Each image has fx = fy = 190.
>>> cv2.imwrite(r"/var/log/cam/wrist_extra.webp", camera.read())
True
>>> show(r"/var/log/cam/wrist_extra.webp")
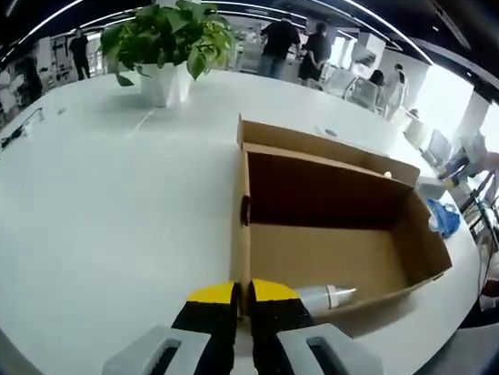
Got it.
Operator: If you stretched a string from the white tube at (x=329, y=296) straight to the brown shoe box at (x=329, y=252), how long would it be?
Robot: 79mm
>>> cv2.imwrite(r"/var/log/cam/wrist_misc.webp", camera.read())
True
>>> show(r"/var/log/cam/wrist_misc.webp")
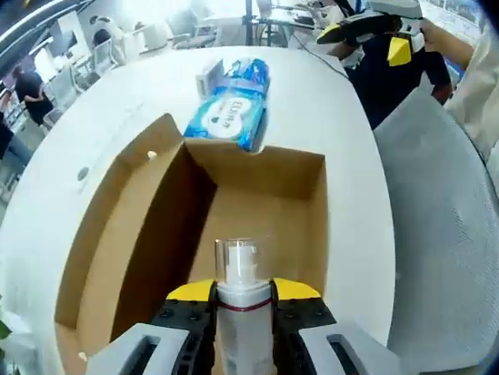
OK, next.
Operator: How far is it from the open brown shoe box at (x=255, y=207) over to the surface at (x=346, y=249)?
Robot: 133mm
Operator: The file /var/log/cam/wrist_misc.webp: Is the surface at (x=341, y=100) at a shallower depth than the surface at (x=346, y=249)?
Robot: no
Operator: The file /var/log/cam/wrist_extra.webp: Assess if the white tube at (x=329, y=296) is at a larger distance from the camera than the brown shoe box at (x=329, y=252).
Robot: no
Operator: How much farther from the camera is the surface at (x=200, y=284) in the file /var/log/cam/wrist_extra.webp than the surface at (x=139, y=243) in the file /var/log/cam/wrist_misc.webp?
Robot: 31mm
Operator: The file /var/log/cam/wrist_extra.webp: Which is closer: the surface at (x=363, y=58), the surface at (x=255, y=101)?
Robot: the surface at (x=255, y=101)
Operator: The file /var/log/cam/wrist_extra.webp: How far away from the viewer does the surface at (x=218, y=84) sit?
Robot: 660mm
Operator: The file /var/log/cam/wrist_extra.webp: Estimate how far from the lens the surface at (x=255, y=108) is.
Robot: 525mm
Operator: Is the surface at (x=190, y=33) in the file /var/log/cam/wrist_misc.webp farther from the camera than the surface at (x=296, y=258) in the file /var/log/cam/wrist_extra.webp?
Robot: yes
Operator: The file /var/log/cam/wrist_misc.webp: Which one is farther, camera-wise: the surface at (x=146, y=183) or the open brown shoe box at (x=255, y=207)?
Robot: the open brown shoe box at (x=255, y=207)
